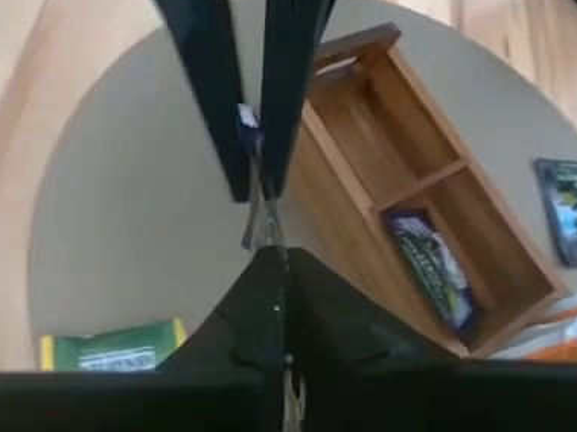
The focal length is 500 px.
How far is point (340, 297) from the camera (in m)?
0.080
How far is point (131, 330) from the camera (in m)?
0.229
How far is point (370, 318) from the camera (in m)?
0.072
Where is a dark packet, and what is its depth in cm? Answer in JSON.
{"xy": [425, 262], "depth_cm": 22.2}
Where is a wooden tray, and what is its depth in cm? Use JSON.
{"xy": [442, 190], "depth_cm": 26.5}
